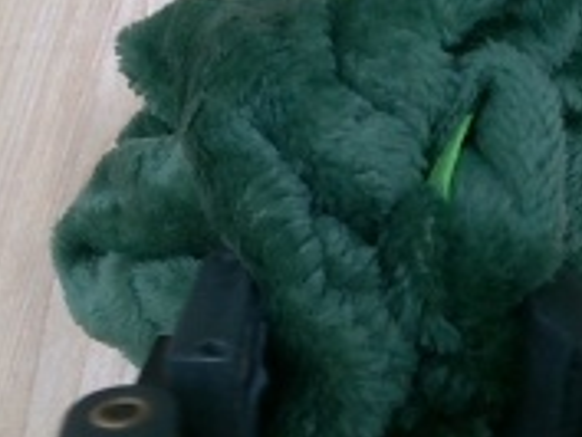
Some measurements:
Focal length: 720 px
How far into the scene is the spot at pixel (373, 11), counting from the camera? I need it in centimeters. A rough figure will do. I'd say 9 cm.
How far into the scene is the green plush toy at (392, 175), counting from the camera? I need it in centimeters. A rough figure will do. I'd say 9 cm.
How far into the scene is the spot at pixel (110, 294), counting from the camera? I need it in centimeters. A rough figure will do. I'd say 13 cm.
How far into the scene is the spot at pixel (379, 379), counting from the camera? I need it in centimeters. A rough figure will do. I'd say 8 cm.
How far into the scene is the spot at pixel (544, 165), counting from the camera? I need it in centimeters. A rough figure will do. I'd say 9 cm.
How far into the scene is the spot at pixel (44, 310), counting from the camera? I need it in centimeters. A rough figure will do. I'd say 18 cm.
